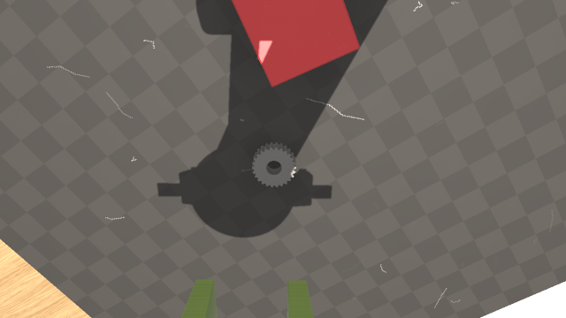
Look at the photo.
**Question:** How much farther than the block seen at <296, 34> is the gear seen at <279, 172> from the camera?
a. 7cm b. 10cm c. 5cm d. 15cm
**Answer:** a

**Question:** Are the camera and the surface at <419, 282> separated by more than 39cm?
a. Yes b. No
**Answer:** b

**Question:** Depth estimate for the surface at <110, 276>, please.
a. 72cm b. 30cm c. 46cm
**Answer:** b

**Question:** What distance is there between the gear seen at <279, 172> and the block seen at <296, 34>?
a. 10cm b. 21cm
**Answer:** a

